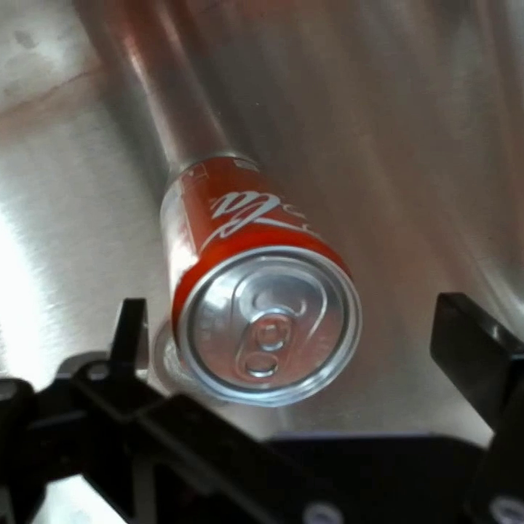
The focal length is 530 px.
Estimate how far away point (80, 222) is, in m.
0.24
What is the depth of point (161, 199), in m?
0.24
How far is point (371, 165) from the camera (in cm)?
23.6
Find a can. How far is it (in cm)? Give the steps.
Pixel: (264, 317)
Edges: (170, 288), (348, 270)
Apparent span = √((348 - 170)² + (288 - 270)²) = 179 px
Real span ≈ 5.1 cm
Distance = focal length · real span / apparent span = 530 · 5.1 / 179 = 15.1 cm
